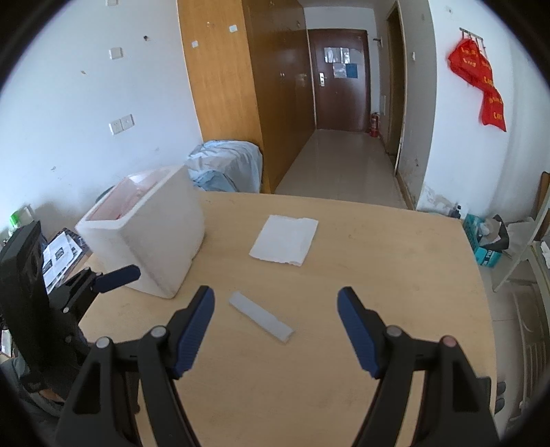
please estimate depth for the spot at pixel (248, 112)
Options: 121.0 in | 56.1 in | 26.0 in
56.1 in
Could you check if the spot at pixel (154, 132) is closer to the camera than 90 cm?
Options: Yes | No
No
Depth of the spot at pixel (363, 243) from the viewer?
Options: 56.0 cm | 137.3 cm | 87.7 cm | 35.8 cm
35.8 cm
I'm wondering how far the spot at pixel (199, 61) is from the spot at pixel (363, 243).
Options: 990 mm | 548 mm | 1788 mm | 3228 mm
1788 mm
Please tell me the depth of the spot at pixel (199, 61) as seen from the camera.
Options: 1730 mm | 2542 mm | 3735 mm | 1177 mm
1177 mm
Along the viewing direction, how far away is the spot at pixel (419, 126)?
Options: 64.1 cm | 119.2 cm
119.2 cm
